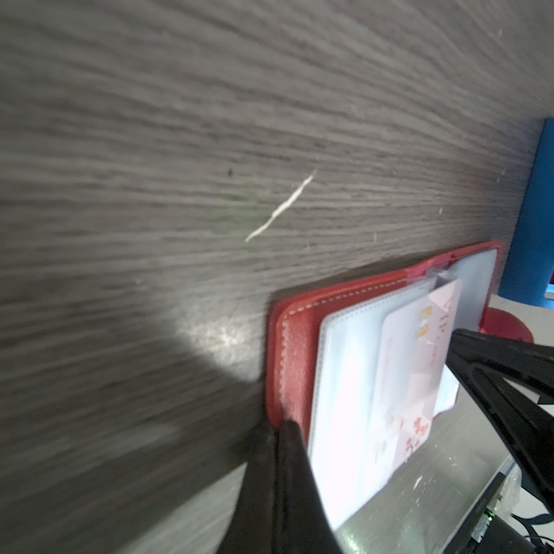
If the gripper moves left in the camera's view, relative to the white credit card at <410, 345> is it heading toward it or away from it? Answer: away from it
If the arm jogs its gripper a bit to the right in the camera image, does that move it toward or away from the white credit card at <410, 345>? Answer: toward
